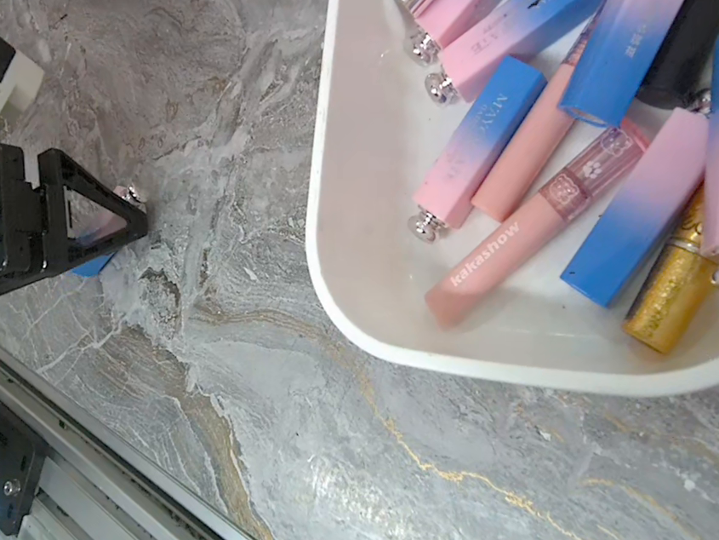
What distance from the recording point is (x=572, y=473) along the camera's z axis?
0.235m

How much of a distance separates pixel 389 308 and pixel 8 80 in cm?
25.2

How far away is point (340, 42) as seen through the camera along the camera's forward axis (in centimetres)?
24.8

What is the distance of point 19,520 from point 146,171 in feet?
0.851

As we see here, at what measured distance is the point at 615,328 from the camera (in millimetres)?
232

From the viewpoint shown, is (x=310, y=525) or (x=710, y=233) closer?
(x=710, y=233)

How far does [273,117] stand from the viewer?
347mm

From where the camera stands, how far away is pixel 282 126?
1.124ft

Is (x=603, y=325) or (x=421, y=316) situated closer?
(x=603, y=325)

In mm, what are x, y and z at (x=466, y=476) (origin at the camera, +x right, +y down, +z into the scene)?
(46, 85, 256)

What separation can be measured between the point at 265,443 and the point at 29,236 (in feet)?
0.546

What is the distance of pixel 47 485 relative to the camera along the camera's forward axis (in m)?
0.403

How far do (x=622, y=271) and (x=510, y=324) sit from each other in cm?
5.2

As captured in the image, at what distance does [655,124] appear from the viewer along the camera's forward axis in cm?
23.6

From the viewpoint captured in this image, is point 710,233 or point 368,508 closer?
point 710,233

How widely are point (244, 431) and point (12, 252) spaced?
0.154 meters

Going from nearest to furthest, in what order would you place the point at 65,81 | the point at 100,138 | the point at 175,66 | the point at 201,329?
the point at 201,329, the point at 175,66, the point at 100,138, the point at 65,81

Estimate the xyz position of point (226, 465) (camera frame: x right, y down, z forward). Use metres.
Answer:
(-0.078, 0.105, 0.324)

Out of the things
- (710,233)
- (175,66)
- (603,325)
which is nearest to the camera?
(710,233)

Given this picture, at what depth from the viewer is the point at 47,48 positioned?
502 mm

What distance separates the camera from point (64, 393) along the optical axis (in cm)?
41.2

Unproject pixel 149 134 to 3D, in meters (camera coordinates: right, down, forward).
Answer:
(-0.155, -0.092, 0.406)

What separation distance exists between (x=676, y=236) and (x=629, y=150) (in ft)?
0.120
